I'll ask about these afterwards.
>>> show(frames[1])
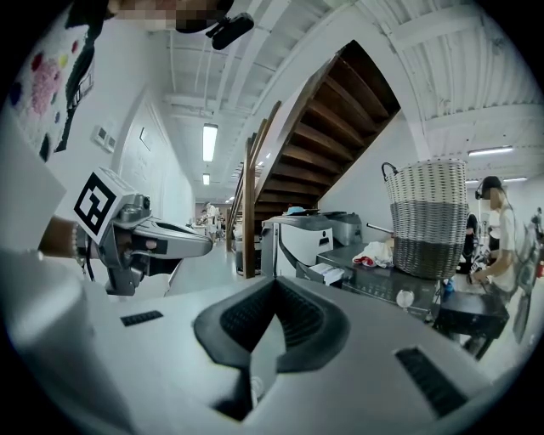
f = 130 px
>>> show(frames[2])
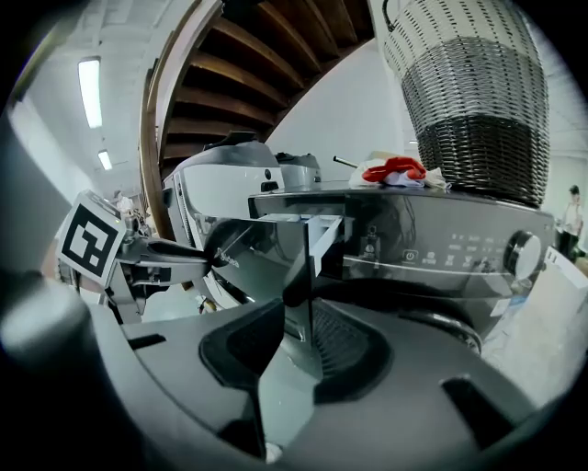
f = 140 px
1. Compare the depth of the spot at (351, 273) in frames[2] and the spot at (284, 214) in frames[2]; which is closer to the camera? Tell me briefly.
The spot at (351, 273) in frames[2] is the nearer one.
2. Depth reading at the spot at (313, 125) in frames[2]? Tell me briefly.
Depth: 1.33 meters.
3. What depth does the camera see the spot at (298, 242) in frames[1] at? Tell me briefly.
Close to 1.00 meters.
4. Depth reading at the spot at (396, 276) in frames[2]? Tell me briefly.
0.16 meters from the camera.
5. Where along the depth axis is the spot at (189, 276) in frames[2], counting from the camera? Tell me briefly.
It's about 0.15 meters away.
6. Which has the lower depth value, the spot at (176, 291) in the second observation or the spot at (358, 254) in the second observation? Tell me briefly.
The spot at (358, 254) in the second observation is closer.
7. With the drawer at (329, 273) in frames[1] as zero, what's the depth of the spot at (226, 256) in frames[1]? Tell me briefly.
It's 2.63 meters deeper.
